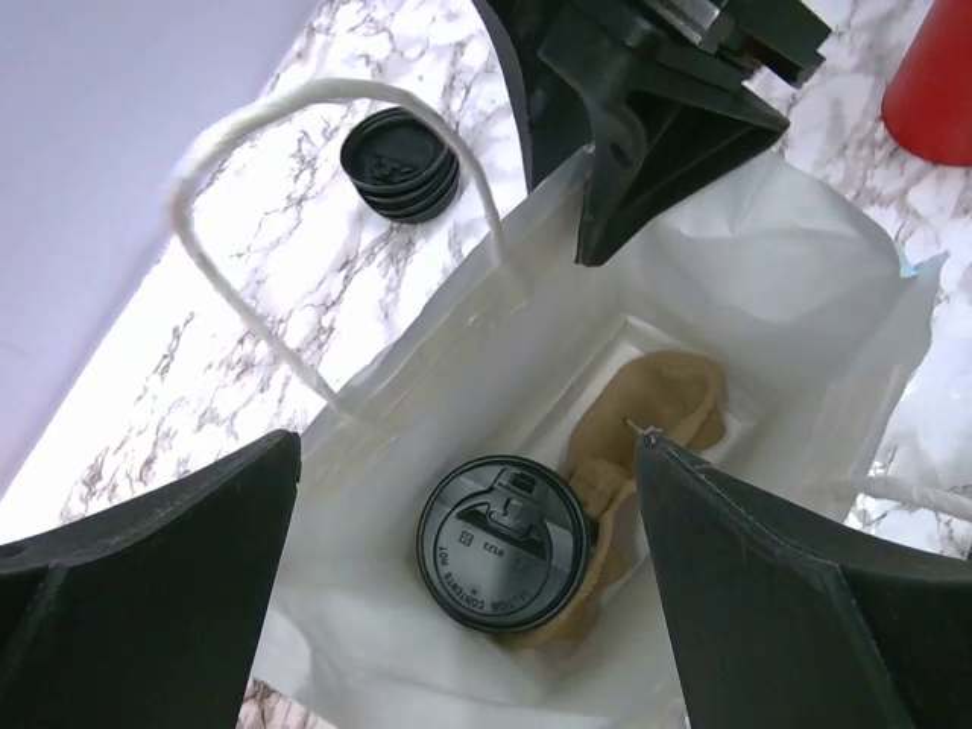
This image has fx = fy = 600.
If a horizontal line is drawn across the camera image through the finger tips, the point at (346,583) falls below it.
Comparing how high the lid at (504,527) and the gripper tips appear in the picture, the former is lower.
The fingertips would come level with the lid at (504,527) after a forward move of 50 mm.
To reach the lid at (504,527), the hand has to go right.
